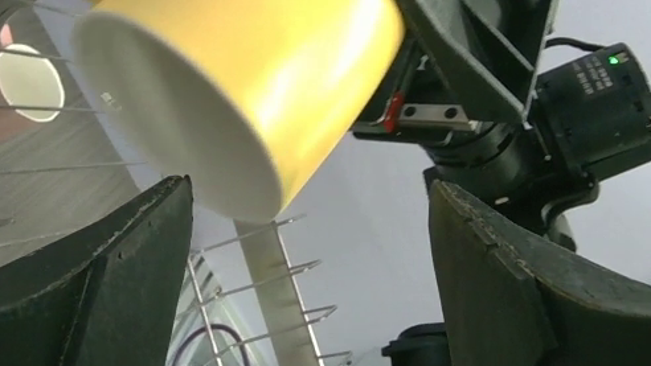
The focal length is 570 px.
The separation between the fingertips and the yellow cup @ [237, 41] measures 1.6 inches.
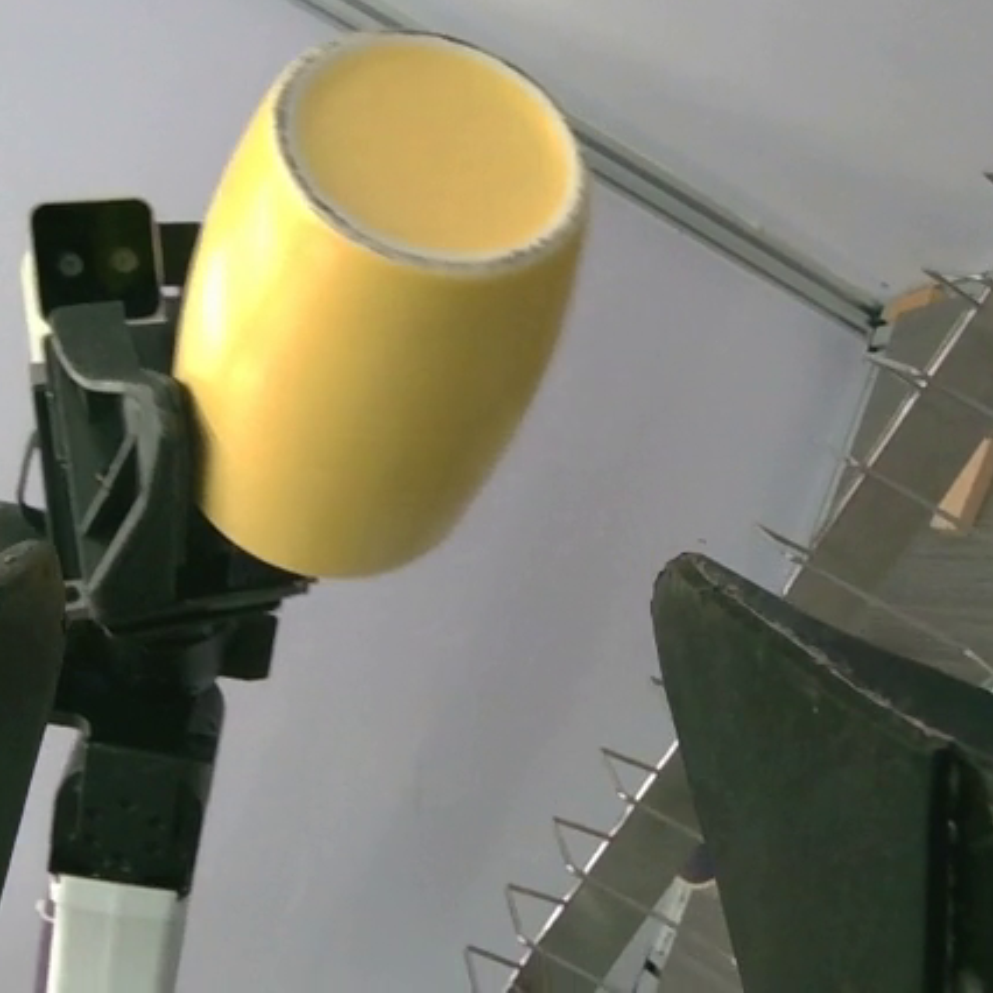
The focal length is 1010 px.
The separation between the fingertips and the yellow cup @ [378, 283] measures 1.9 inches.
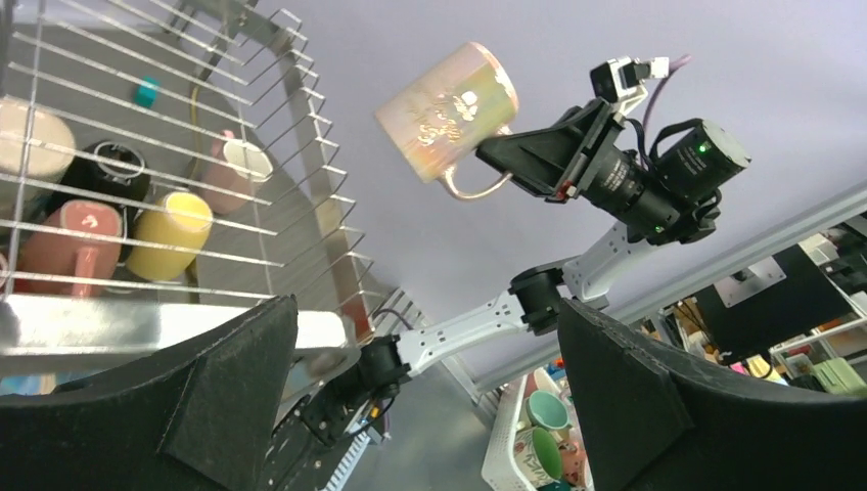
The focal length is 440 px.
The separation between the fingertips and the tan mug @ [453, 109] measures 10.7 inches.
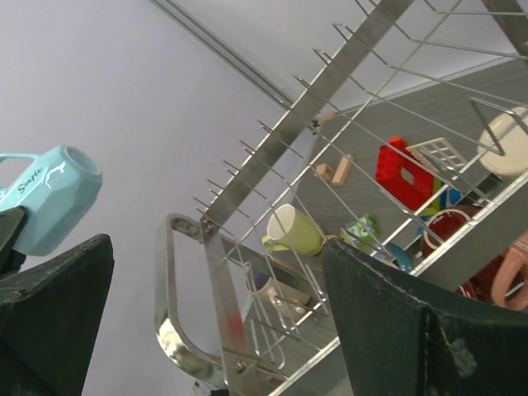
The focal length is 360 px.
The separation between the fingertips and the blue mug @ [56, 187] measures 11.1 inches.
